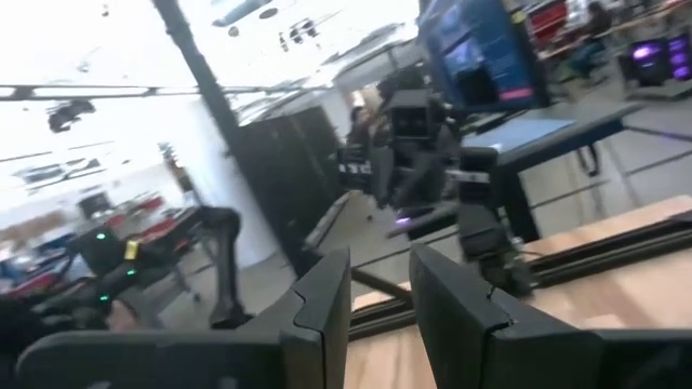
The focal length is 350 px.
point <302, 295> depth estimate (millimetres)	71
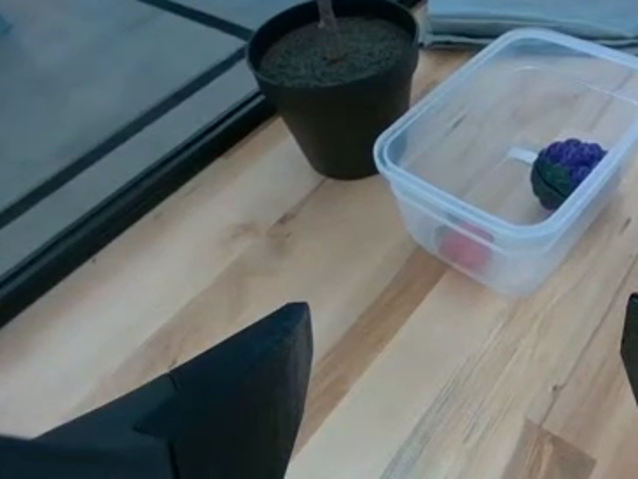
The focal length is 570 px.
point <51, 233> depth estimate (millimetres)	1814
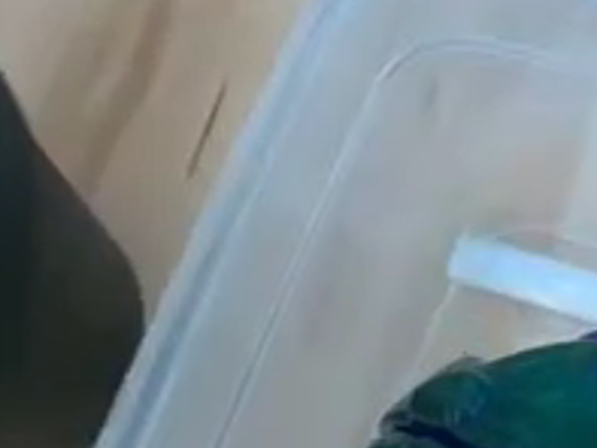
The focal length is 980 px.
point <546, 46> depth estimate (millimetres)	188
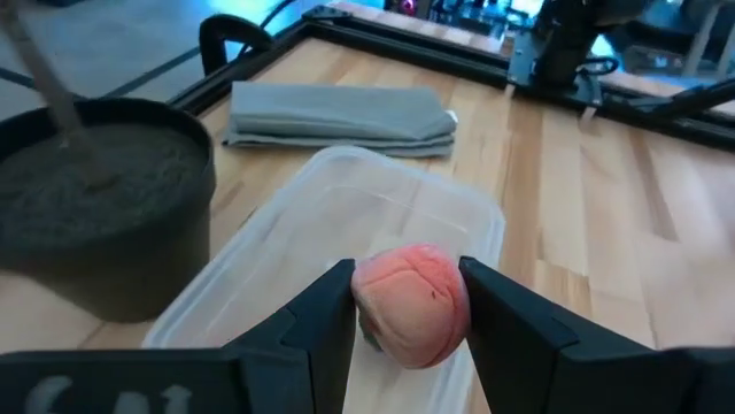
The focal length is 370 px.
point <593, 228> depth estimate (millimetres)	343
